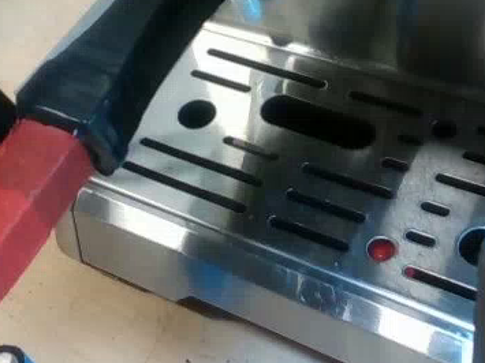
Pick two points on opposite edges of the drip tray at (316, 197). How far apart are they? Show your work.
True size ≈ 13.0 cm
Opposite edges: (316, 348), (420, 86)
Size in pixels = √((420 − 316)² + (348 − 86)²) = 282 px
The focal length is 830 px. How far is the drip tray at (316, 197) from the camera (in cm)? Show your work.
Depth = focal length × true size ÷ size in pixels = 830 × 13.0 ÷ 282 = 38.3 cm
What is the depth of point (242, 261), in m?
0.348
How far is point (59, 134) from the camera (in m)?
0.217
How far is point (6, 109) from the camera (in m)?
0.232
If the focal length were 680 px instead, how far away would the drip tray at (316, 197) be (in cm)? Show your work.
Depth = focal length × true size ÷ size in pixels = 680 × 13.0 ÷ 282 = 31.3 cm
